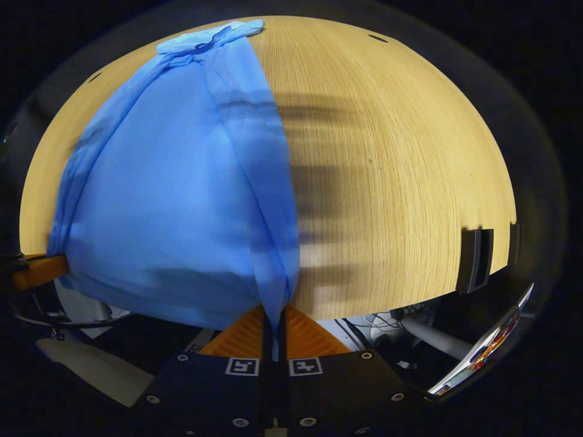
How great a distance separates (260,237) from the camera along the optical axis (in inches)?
5.23

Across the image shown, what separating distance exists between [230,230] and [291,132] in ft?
0.33

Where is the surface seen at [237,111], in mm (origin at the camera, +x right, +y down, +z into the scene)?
(-44, -105, 139)

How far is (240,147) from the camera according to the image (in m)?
0.14

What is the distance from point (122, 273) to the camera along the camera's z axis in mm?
126

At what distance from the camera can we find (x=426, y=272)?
5.50 inches

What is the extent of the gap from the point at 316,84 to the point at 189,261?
0.23 meters

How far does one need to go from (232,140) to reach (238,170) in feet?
0.10

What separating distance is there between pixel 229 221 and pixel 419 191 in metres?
0.16

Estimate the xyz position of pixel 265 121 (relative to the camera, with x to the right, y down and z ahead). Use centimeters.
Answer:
(-1.9, -9.0, 14.0)

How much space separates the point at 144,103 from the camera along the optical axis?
0.14 metres

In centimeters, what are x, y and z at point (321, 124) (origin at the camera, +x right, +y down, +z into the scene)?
(2.8, -9.1, 14.7)

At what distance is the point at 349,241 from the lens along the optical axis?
13.9cm

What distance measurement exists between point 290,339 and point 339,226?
9.3 cm

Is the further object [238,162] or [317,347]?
[238,162]

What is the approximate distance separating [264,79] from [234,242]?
0.591 feet

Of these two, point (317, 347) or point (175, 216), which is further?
point (175, 216)

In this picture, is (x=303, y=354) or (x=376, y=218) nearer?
(x=303, y=354)

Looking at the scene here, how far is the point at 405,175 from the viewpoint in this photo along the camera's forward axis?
14.7cm

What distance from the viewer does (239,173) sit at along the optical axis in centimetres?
13.8

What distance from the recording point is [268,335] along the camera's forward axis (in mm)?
94
